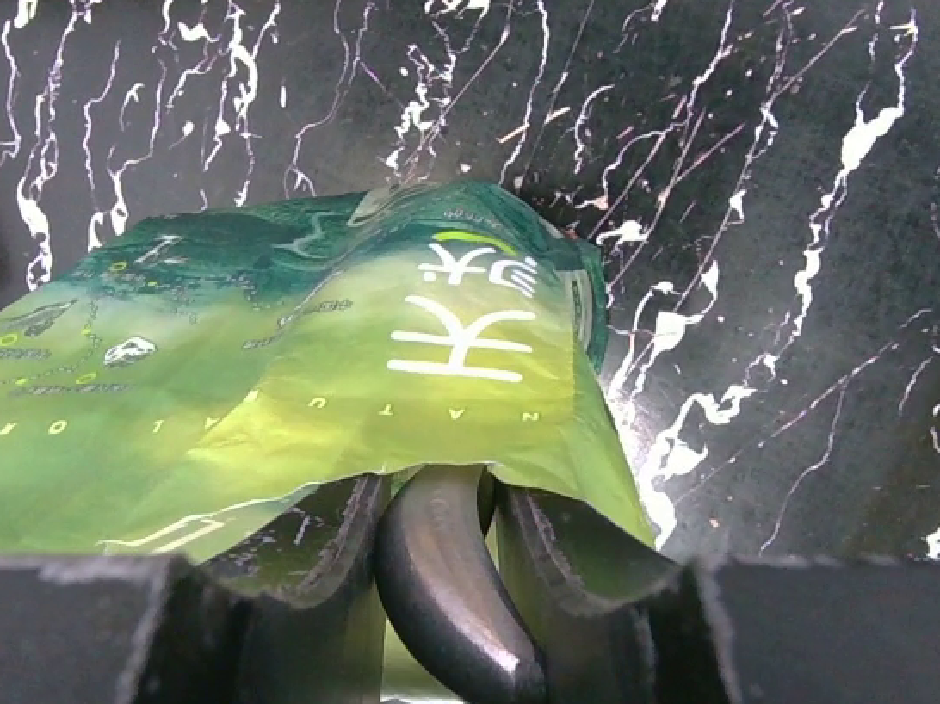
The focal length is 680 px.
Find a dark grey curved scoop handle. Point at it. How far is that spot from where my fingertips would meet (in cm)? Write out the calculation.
Where the fingertips would meet: at (448, 451), depth ≈ 14.9 cm
Dark grey curved scoop handle: at (455, 618), depth ≈ 8.7 cm
Ahead = object depth - fingertip depth = 8.7 - 14.9 = -6.2 cm
Right of the fingertips ≈ 0.2 cm
Down from the fingertips ≈ 1.4 cm
Total distance = √(ahead² + right² + down²) = √((-6.2)² + 0.2² + 1.4²) = 6.4 cm
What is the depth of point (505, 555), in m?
0.114
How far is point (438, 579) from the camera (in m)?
0.091
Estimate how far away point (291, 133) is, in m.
0.342
